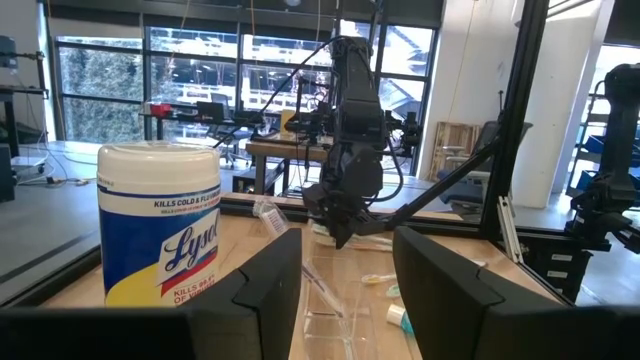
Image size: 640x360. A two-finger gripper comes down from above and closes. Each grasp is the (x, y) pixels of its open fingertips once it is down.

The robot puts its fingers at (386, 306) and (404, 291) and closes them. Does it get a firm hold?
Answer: No

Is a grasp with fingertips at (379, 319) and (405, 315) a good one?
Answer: Yes

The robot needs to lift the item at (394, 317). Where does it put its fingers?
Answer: [[381, 325], [403, 310]]

